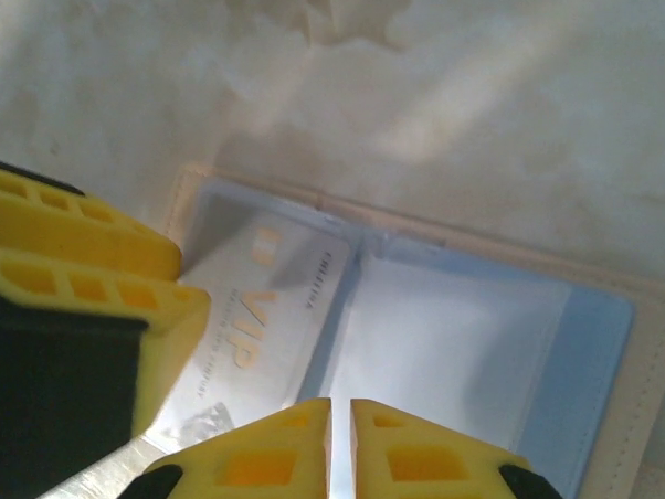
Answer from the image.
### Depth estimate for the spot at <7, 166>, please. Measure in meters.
That's 0.125 meters.

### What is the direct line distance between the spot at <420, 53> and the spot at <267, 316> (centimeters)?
About 9.5 centimeters apart.

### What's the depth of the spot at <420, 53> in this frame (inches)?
5.3 inches from the camera.

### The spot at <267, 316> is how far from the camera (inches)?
5.5 inches or so.

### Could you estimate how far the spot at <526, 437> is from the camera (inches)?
I'd say 4.2 inches.

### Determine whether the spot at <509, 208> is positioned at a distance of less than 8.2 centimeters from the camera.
No

